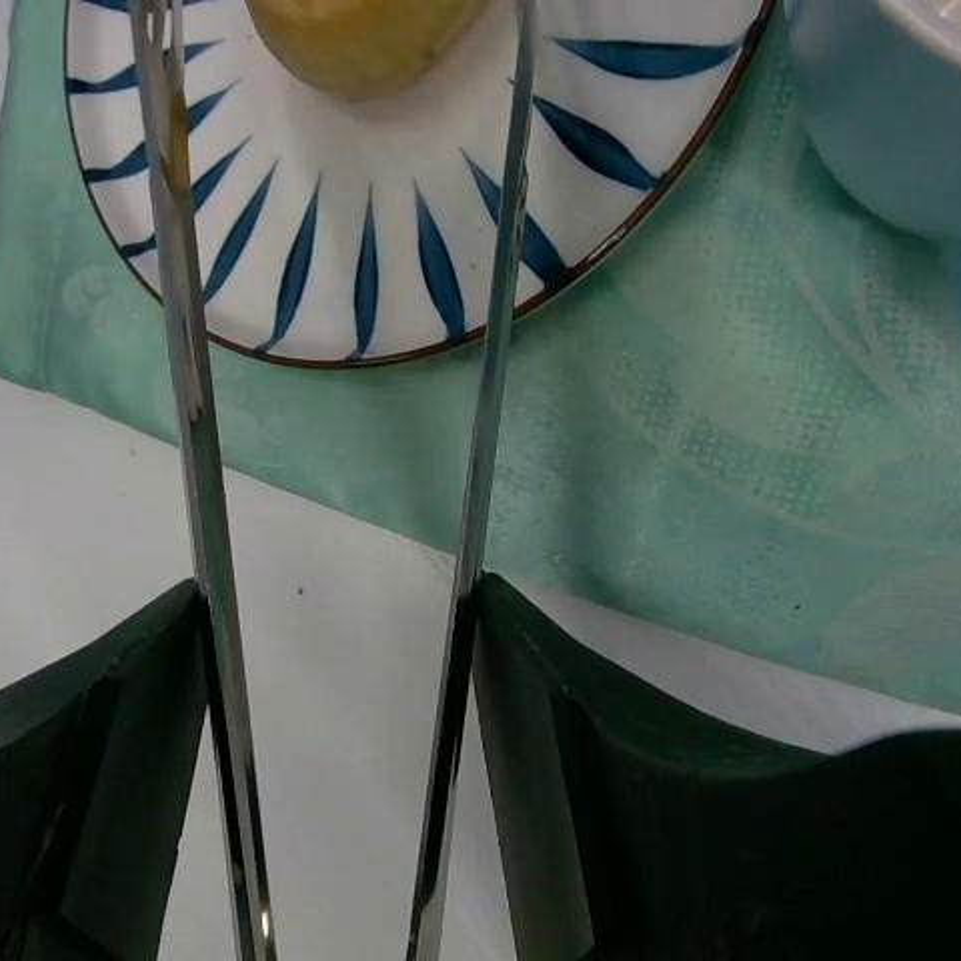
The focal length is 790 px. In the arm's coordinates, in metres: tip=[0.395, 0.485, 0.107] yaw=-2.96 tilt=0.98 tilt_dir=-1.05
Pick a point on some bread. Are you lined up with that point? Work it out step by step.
Bread: at (361, 41)
Where the gripper would land if lowered straight down: (462, 564)
Gap right in the image ≈ -0.007 m
Gap up in the image ≈ 0.121 m
Image right, in the arm's axes = (cos(yaw), sin(yaw)) = (cos(-2.96), sin(-2.96)) = (-0.984, -0.181)
Image up, in the arm's axes = (-sin(yaw), cos(yaw)) = (0.181, -0.984)
Move = gap right × image right + gap up × image up = -0.007 × (-0.984, -0.181) + 0.121 × (0.181, -0.984) = (0.029, -0.118) m
Target = tip + move = (0.395, 0.485) + (0.029, -0.118) = (0.424, 0.367) m
Length of the move = √(0.029² + (-0.118)²) = 0.122 m
Lined up (within 0.02 m)? 0.122 ≥ 0.02, so no
